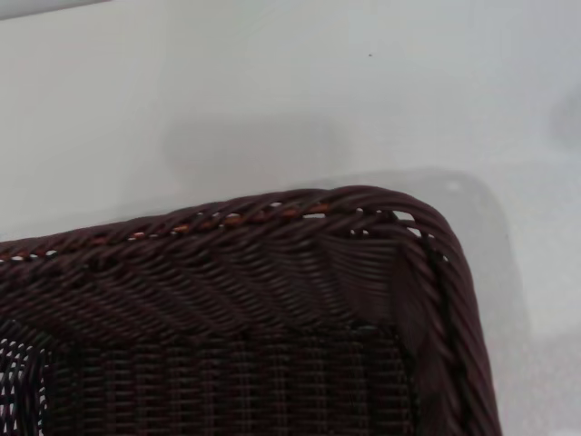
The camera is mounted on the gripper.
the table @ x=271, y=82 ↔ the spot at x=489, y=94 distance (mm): 134
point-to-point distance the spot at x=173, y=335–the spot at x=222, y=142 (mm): 126
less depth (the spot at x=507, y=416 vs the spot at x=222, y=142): spot at x=507, y=416
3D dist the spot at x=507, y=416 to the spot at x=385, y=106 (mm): 180
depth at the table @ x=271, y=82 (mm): 355
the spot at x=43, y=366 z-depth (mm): 329
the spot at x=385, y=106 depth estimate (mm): 327
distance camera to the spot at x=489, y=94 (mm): 309
